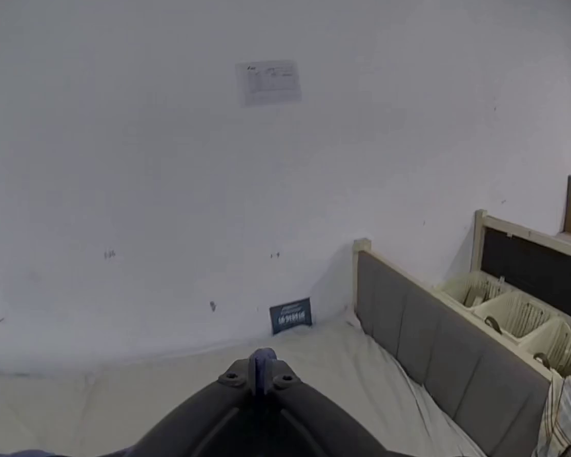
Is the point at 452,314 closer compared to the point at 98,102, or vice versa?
the point at 452,314

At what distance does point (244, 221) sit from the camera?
3.444 ft

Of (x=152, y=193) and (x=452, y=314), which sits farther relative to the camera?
(x=152, y=193)

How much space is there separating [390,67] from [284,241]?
86.8 centimetres

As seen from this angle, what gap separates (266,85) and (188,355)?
1069 mm

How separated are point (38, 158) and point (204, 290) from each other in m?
0.802

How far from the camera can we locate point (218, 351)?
1.070 m

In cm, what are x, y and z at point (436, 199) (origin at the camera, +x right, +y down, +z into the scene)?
(74.0, -14.4, 131.1)

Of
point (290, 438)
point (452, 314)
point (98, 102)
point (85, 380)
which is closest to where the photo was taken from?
point (290, 438)

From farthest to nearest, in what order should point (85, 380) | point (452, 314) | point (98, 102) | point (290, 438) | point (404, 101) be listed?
point (404, 101) > point (85, 380) > point (98, 102) > point (452, 314) > point (290, 438)

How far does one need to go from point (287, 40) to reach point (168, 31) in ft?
1.406

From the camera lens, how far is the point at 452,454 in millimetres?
493

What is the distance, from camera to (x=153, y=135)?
88.2 cm

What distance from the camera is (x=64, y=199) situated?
82.4 cm

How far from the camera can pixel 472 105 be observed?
1271 mm

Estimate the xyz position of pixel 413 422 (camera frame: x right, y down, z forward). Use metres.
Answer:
(0.360, 0.514, 0.627)

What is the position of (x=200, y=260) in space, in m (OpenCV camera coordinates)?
(-0.312, 0.116, 1.031)

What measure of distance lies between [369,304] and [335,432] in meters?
1.055

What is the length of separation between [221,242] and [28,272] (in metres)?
0.791

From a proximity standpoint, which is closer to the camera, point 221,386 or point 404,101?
point 221,386

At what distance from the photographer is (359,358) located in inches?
36.61

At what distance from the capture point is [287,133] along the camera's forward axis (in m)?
1.024

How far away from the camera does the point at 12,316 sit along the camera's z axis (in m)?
0.818
